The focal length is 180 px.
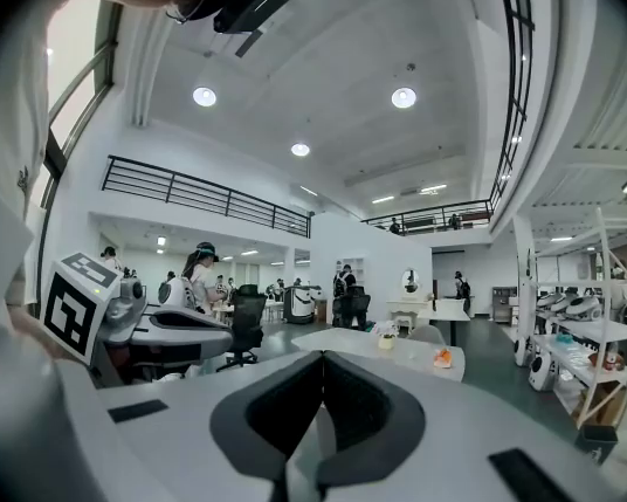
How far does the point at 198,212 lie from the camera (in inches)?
152.32

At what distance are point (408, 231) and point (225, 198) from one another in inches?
236.62

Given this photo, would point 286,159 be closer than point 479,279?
No

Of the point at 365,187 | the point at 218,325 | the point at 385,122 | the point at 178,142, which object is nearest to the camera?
the point at 218,325

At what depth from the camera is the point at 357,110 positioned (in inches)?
169.68

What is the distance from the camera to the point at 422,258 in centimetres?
377.9

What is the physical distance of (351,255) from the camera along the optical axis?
16.425 feet

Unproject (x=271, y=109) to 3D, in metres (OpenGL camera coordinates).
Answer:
(-1.211, 4.027, -4.317)

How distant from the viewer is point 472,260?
4.624 m

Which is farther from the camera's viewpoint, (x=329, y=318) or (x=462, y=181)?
(x=462, y=181)

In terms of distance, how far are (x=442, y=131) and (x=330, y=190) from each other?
478.7 cm

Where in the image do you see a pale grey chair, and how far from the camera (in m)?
(426,334), 1.357 m

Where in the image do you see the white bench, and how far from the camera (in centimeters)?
[392, 355], 94.0 centimeters

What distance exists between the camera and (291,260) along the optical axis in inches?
229.91

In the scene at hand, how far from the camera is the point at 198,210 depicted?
386.7 centimetres

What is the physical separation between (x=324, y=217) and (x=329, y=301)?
9.077 ft

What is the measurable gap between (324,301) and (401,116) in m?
6.049

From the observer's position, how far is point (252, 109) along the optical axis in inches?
166.72

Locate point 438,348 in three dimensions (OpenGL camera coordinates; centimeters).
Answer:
(86.0, -66.3, -95.1)
